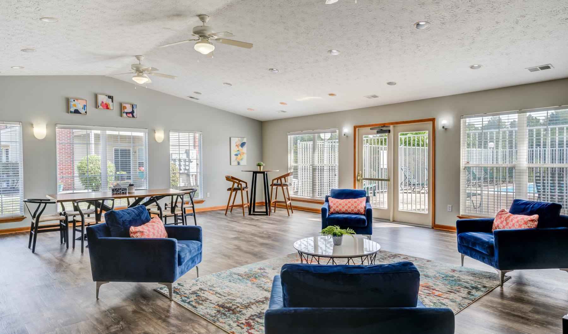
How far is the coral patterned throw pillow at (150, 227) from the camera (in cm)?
336.5
